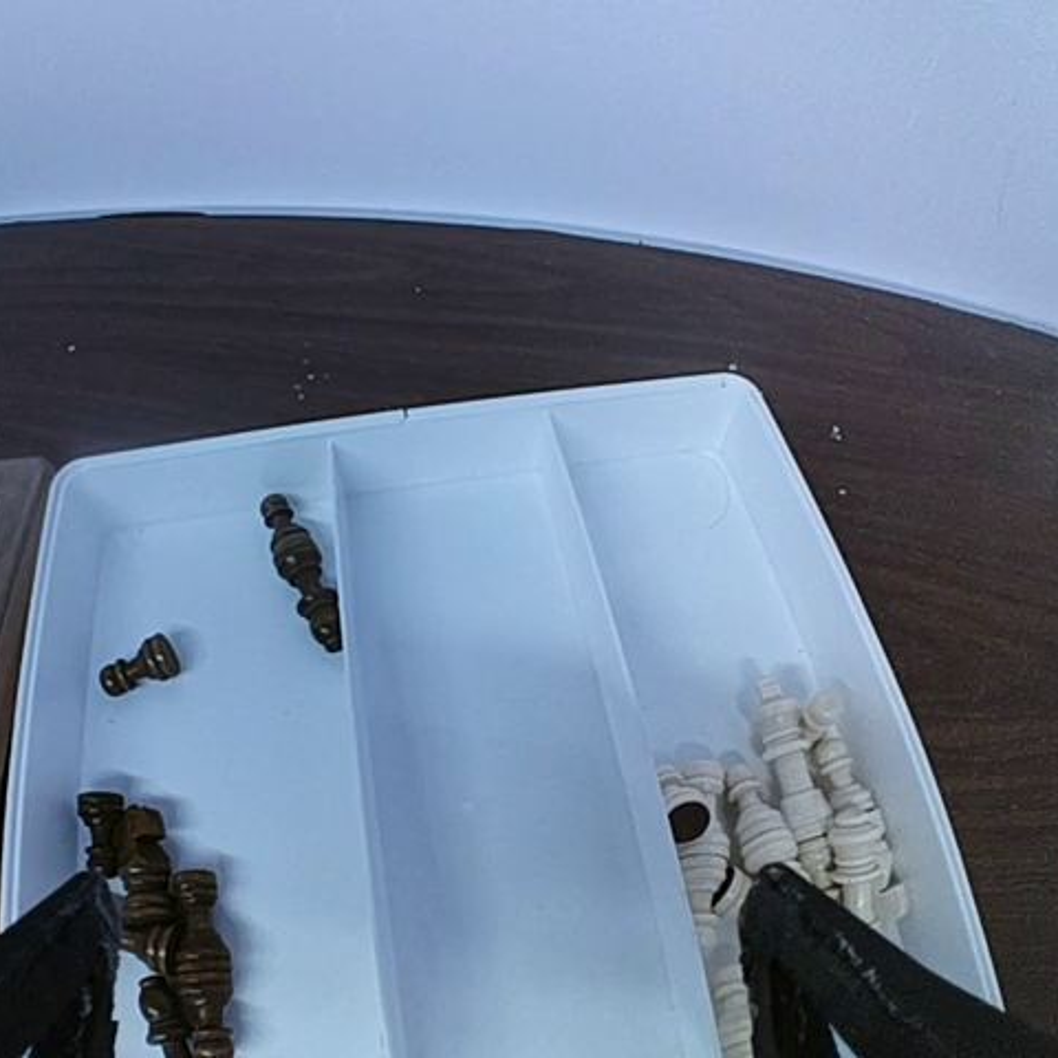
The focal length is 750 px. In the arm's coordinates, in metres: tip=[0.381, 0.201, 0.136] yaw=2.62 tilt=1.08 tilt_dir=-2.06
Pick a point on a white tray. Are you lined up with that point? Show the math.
White tray: at (574, 574)
Going straight down, the gripper lands at: (462, 973)
Gap right in the image ≈ 0.044 m
Gap up in the image ≈ 0.132 m
Image right, in the arm's axes = (cos(yaw), sin(yaw)) = (cos(2.62), sin(2.62)) = (-0.867, 0.498)
Image up, in the arm's axes = (-sin(yaw), cos(yaw)) = (-0.498, -0.867)
Move = gap right × image right + gap up × image up = 0.044 × (-0.867, 0.498) + 0.132 × (-0.498, -0.867) = (-0.104, -0.093) m
Target = tip + move = (0.381, 0.201) + (-0.104, -0.093) = (0.277, 0.108) m
Distance to move = √((-0.104)² + (-0.093)²) = 0.140 m
Lined up (within 0.02 m)? 0.140 ≥ 0.02, so no
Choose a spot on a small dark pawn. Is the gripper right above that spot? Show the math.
Small dark pawn: at (157, 662)
Going straight down, the gripper lands at: (462, 973)
Gap right in the image ≈ -0.099 m
Gap up in the image ≈ 0.098 m
Image right, in the arm's axes = (cos(yaw), sin(yaw)) = (cos(2.62), sin(2.62)) = (-0.867, 0.498)
Image up, in the arm's axes = (-sin(yaw), cos(yaw)) = (-0.498, -0.867)
Move = gap right × image right + gap up × image up = -0.099 × (-0.867, 0.498) + 0.098 × (-0.498, -0.867) = (0.037, -0.134) m
Target = tip + move = (0.381, 0.201) + (0.037, -0.134) = (0.418, 0.067) m
Distance to move = √(0.037² + (-0.134)²) = 0.139 m
Lined up (within 0.02 m)? 0.139 ≥ 0.02, so no
